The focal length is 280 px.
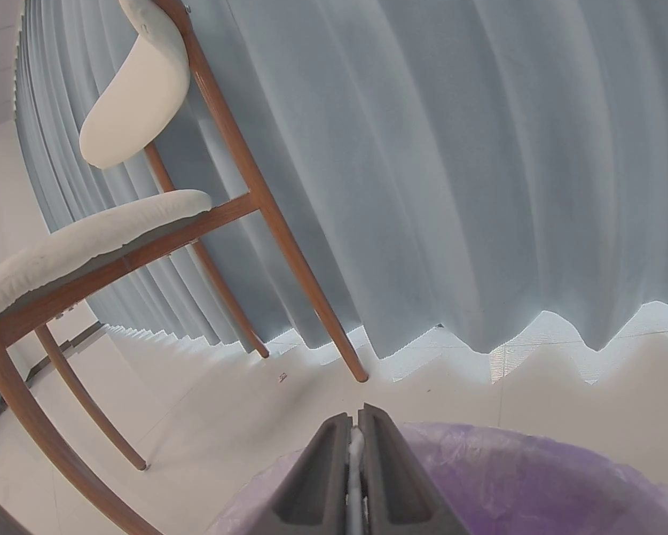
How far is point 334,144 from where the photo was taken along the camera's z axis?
392mm

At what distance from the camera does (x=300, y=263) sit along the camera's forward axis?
43.0 cm

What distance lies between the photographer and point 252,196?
1.282 feet

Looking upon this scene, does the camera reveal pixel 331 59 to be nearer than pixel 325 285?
Yes

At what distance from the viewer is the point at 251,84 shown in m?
0.352

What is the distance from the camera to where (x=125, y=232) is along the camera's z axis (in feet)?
0.801

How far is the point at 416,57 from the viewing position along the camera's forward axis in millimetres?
255

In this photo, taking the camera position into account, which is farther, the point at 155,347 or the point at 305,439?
the point at 155,347

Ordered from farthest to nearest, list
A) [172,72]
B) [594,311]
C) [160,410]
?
[160,410]
[172,72]
[594,311]

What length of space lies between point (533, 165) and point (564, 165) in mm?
54

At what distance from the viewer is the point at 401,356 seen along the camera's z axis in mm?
515

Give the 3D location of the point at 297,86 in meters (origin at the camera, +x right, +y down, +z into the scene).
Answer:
(-0.056, -0.257, 0.357)

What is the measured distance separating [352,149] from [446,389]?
40.1 cm

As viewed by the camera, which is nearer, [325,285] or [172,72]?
[172,72]

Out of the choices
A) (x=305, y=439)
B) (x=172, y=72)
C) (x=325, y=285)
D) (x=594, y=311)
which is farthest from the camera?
(x=325, y=285)

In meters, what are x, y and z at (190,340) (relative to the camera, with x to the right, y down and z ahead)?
(-0.584, 0.289, 1.038)

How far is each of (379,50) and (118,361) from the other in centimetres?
158.1

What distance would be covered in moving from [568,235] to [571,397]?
9.00 inches

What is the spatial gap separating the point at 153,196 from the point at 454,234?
0.361 metres

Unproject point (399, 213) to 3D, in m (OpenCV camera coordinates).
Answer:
(0.106, -0.089, 0.440)

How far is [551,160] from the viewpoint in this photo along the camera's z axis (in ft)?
0.919

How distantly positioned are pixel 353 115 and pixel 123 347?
1648 millimetres

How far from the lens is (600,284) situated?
25.5 centimetres
